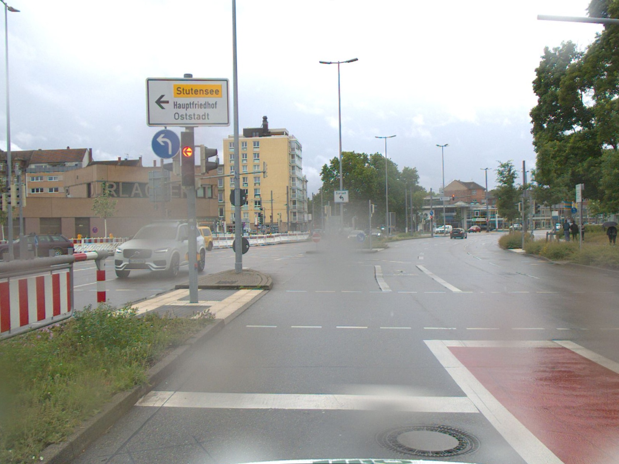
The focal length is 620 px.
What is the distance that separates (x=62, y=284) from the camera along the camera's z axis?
8.03 m

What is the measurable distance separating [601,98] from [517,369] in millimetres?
42871

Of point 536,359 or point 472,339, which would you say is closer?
point 536,359

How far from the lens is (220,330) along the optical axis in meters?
9.52

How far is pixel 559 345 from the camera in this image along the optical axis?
8352mm

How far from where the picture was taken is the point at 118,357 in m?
6.36

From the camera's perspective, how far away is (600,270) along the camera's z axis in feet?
75.0

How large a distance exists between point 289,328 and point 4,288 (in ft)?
14.6

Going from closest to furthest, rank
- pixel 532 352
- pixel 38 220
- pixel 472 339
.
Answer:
pixel 532 352 → pixel 472 339 → pixel 38 220

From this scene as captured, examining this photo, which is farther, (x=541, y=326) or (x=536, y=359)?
(x=541, y=326)

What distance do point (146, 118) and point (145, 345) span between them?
24.7 feet

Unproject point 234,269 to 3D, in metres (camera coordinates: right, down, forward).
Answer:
(-2.68, 1.28, 22.54)

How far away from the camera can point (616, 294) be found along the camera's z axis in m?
14.8

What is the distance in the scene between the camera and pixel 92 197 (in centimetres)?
5944

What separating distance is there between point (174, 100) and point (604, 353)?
30.6 ft

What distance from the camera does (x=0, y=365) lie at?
6.17 meters

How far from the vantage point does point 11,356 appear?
574 cm

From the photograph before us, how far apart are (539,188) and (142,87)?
25575mm

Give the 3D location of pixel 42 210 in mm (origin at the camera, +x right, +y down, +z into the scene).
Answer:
(-23325, -1816, 55348)

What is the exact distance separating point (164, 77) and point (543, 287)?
10965 mm

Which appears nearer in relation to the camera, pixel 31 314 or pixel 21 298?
pixel 21 298

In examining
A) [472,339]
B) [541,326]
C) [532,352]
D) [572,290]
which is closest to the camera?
[532,352]

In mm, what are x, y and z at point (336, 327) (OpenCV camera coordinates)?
(434, 1445, 9913)
